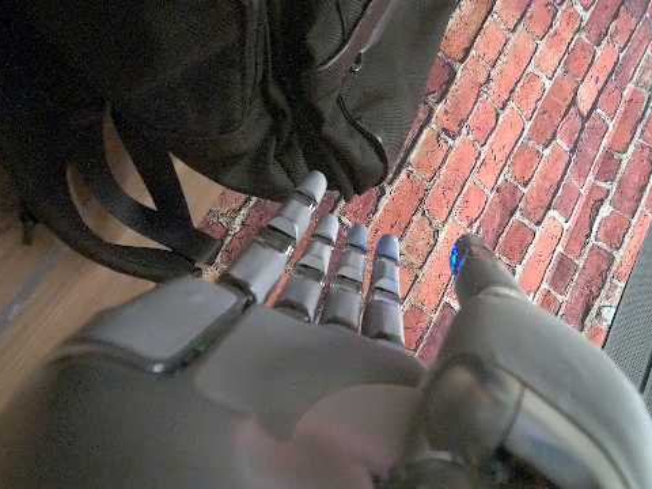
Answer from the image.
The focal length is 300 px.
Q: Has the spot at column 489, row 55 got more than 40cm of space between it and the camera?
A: Yes.
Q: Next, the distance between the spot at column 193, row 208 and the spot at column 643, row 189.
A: 99.0cm.
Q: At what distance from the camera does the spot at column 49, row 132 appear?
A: 20.0cm.
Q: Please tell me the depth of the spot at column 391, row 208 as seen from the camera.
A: 59.4cm.
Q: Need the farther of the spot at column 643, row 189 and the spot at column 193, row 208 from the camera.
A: The spot at column 643, row 189.
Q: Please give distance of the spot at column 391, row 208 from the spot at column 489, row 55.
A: 39.7cm.
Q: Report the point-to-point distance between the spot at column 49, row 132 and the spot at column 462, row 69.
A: 68.2cm.
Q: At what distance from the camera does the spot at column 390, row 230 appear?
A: 59.2cm.
